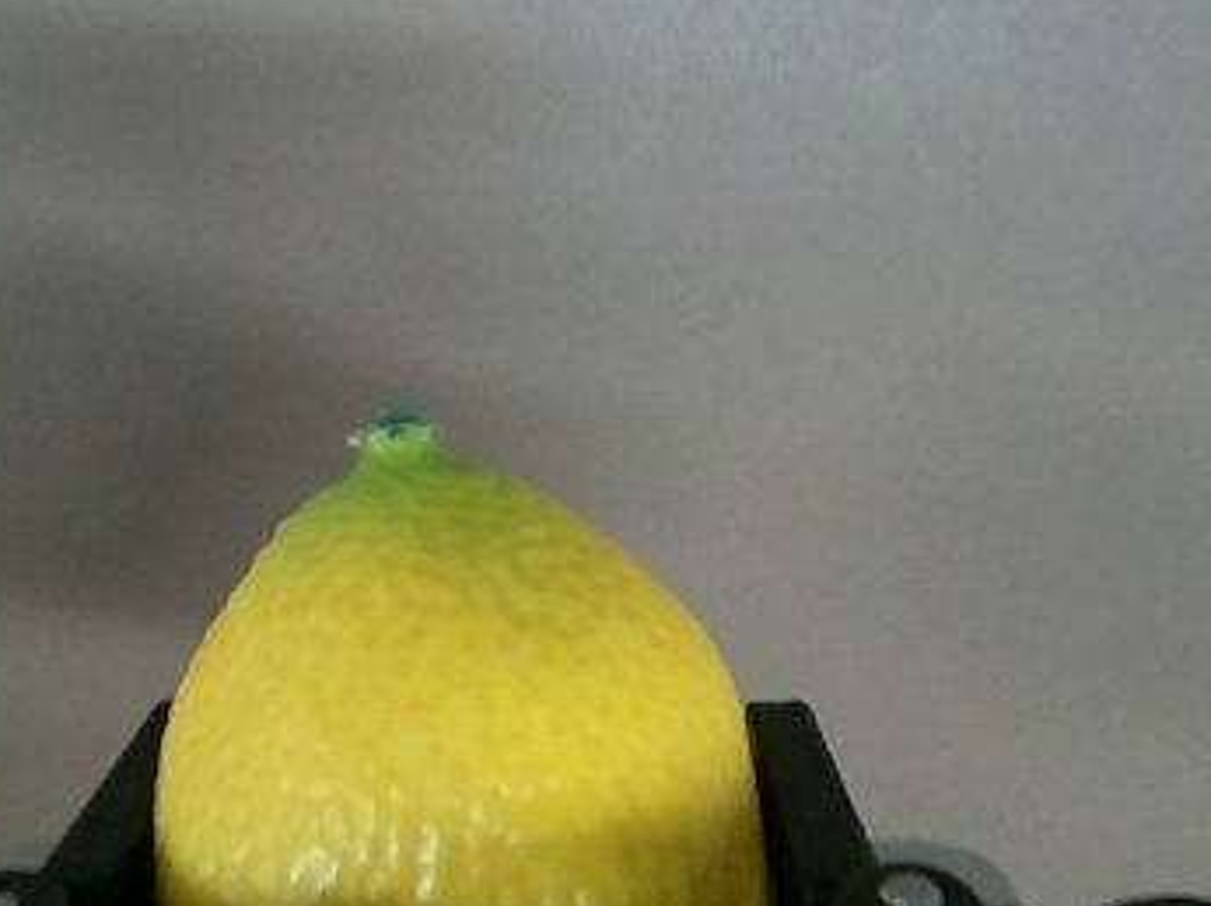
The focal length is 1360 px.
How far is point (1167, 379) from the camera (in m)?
0.323
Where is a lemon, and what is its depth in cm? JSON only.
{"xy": [463, 820], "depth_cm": 11.6}
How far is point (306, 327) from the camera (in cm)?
30.7
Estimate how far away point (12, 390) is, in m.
0.305
